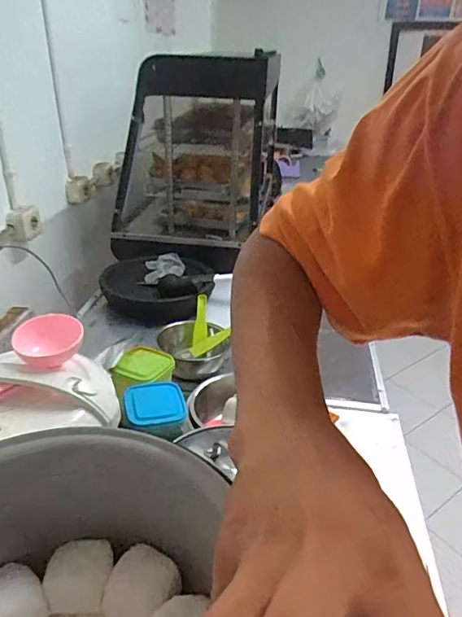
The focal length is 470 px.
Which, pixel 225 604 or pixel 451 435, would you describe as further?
pixel 451 435

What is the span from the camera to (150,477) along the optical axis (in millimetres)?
505

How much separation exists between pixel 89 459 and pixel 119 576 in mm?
130

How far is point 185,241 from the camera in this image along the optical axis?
1520 millimetres

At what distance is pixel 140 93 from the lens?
1384 mm

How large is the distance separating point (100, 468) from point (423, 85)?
1.510 feet

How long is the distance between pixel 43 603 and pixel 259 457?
0.39 m

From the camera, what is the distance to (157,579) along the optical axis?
0.50 metres

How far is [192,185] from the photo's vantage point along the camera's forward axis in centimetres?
146.3

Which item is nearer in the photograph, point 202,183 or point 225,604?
point 225,604

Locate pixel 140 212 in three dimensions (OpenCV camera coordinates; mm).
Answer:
(-298, -317, 1547)

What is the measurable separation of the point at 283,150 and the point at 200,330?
1.75 meters

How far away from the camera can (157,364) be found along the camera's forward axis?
2.839 feet

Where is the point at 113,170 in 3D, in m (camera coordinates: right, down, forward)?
(-0.455, -0.534, 1.824)

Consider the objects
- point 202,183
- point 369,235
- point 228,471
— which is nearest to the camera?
point 369,235

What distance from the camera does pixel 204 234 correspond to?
152.7 centimetres

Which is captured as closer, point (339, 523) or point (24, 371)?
point (339, 523)

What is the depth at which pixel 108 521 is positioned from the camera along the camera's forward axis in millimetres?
536

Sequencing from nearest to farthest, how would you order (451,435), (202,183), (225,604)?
(225,604)
(202,183)
(451,435)

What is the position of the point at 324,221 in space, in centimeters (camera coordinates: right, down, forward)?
(6.8, -6.3, 34.4)

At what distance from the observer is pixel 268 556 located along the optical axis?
0.18 m

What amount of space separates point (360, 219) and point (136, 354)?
637mm

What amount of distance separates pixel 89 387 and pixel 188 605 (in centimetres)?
31.8
